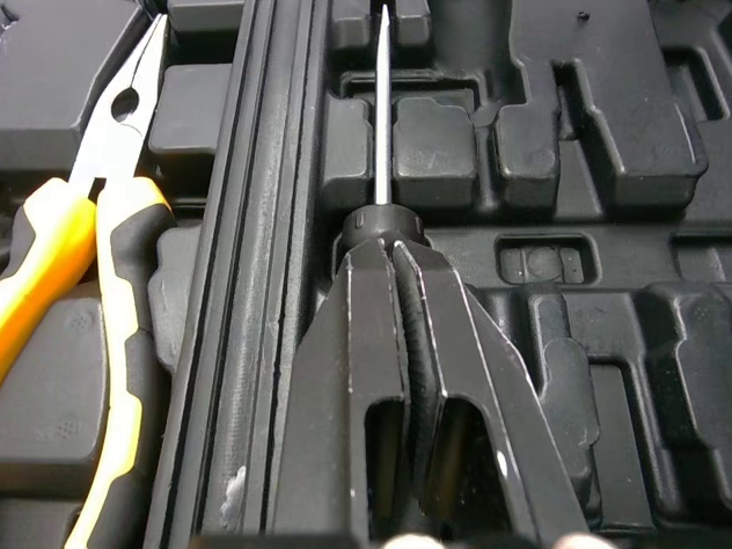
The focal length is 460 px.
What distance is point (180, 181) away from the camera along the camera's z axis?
0.127 metres

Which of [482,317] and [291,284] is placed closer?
[482,317]

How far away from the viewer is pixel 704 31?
0.471ft

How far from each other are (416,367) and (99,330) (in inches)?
3.04

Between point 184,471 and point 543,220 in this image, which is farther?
point 543,220

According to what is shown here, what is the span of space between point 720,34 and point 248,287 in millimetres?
164

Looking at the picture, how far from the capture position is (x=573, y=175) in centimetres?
12.1

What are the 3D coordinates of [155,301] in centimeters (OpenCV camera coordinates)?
(-4.7, 0.6, 10.1)

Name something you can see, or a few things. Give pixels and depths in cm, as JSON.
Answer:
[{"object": "thin screwdriver", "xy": [382, 114], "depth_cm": 12.2}]

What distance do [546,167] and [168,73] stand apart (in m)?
0.110

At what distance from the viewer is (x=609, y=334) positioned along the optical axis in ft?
0.346

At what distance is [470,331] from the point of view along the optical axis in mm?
67

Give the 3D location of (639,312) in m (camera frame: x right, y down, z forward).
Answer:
(0.064, 0.009, 0.106)

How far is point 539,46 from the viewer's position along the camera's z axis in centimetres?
13.0

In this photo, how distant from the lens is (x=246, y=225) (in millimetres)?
104

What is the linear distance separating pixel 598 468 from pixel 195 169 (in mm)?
121

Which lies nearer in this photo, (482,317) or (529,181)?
(482,317)

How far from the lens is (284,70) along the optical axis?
0.122 m
